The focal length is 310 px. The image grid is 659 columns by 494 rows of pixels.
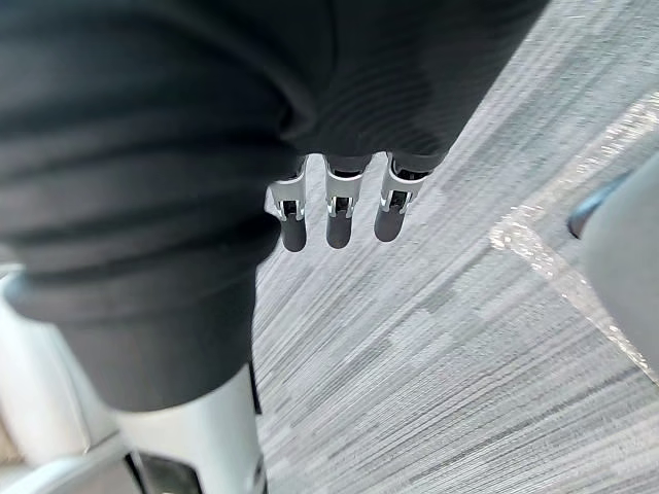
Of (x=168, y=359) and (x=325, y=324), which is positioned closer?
(x=168, y=359)

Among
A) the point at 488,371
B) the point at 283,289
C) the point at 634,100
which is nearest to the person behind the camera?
the point at 634,100

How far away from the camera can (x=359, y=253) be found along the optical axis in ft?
2.166

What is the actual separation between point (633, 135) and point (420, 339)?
448 millimetres

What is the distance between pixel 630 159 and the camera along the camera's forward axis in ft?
1.348

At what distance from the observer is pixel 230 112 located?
0.045 m

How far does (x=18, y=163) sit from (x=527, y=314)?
0.617 meters

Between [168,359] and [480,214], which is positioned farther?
[480,214]

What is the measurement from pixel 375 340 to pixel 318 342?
0.157 meters

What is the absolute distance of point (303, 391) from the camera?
834 mm

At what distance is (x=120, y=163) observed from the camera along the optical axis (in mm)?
41

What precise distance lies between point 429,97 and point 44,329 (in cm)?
121.4

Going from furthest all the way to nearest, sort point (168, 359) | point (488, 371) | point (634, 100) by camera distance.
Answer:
point (488, 371)
point (634, 100)
point (168, 359)

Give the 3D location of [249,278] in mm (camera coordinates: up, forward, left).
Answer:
(-4, 64, 15)

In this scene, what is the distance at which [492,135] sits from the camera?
49.1cm

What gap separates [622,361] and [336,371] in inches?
20.66

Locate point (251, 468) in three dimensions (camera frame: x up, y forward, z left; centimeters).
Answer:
(-4.9, 7.3, 1.6)

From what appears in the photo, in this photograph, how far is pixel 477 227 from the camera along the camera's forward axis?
528mm

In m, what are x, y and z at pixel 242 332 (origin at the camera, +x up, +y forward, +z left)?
(-0.016, 0.067, 0.017)

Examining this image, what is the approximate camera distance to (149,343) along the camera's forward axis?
0.055m

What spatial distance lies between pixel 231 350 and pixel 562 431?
67.4 cm

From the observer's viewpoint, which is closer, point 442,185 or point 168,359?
point 168,359

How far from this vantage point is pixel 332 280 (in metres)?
0.711
